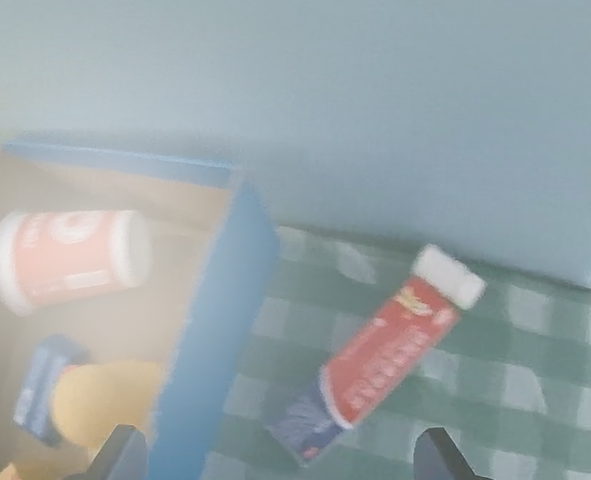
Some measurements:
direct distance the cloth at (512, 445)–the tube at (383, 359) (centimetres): 10.8
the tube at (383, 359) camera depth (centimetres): 25.8
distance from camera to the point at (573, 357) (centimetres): 25.5
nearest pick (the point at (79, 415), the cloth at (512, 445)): point at (79, 415)
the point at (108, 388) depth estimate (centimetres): 22.2
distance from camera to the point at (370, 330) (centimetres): 26.5
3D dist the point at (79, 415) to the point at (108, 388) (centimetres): 2.4
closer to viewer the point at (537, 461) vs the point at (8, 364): point at (537, 461)
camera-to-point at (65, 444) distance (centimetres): 27.3
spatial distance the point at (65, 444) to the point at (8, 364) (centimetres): 8.7
